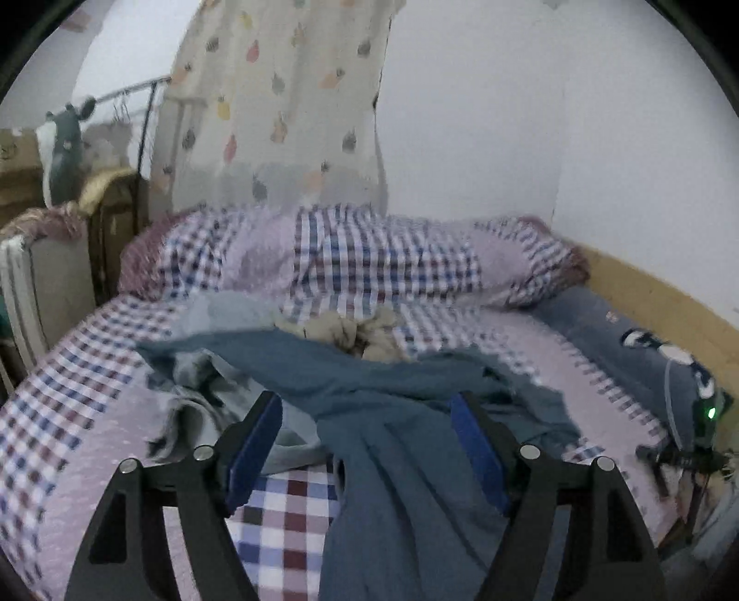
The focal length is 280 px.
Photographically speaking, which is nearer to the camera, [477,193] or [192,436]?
[192,436]

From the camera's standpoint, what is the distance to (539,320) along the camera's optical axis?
105.7 centimetres

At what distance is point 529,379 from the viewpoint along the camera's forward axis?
61.2cm

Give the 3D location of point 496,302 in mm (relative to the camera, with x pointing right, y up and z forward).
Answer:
(506, 70, 1005)

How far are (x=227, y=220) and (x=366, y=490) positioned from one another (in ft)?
3.173

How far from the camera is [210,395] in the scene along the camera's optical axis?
1.246 ft

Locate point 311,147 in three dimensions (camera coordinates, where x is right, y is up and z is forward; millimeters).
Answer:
(-240, 789, 1107)

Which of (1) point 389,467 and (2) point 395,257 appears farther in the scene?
(2) point 395,257

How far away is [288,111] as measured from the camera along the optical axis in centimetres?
100.8

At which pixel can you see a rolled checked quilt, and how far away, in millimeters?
(370, 259), 873 millimeters

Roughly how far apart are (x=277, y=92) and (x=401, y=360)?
1.293 m

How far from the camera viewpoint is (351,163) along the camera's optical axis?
1.168 metres

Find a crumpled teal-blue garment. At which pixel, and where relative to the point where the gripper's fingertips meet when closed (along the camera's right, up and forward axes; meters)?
[407,416], offset (0.055, -0.088, 0.217)

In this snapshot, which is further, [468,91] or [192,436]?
[468,91]

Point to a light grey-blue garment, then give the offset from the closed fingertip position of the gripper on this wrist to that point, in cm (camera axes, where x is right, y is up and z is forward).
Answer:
(208, 393), offset (-23.9, -7.7, 25.0)

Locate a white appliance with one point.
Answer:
(42,282)

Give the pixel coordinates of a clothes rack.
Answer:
(146, 119)

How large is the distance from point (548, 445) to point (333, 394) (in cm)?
41.0

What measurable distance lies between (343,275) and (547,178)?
140.0cm

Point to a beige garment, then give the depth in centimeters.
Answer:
[351,331], 51.9 centimeters

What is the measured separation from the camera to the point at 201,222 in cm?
81.5

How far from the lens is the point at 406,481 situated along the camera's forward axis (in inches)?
10.91

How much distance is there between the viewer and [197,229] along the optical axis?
784 mm
